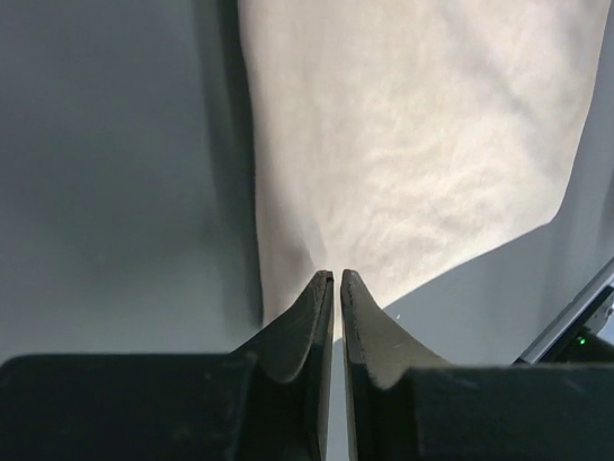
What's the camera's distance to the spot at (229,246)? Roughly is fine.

0.16 meters

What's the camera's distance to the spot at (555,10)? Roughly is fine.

0.20 meters

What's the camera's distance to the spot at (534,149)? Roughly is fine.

0.24 meters

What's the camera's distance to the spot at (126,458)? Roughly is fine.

0.03 meters

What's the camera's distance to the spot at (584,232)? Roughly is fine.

0.40 meters

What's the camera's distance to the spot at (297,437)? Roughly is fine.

0.06 meters

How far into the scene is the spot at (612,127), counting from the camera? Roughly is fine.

0.34 meters

